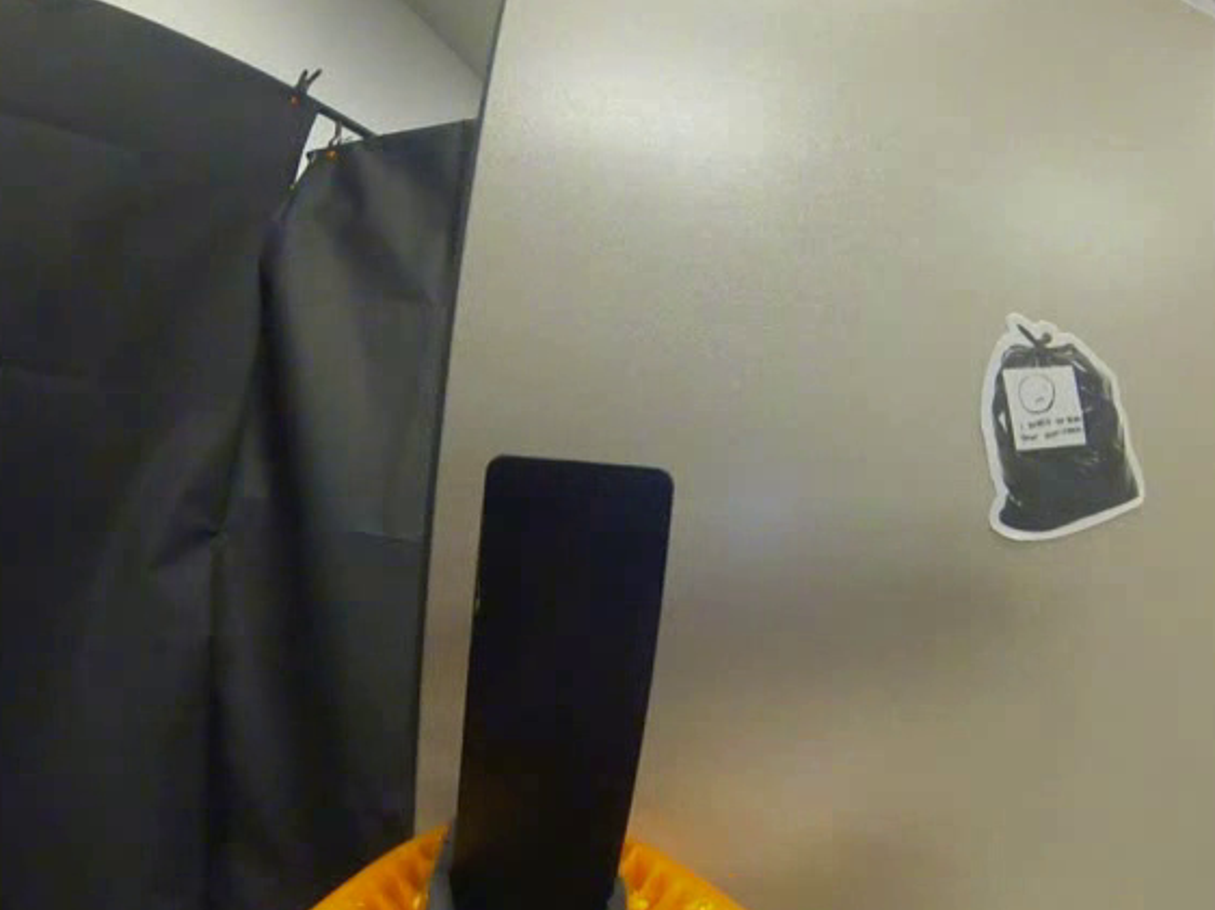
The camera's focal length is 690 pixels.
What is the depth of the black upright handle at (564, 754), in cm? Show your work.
True size ≈ 3.2 cm
Edge pixels: (461, 743), (637, 762)
Size in the image = √((637 − 461)² + (762 − 743)²) = 177 px
Depth = focal length × true size ÷ size in the image = 690 × 3.2 ÷ 177 = 12.5 cm
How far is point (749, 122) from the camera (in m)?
0.14
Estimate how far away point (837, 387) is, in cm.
13.7
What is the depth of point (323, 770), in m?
0.73
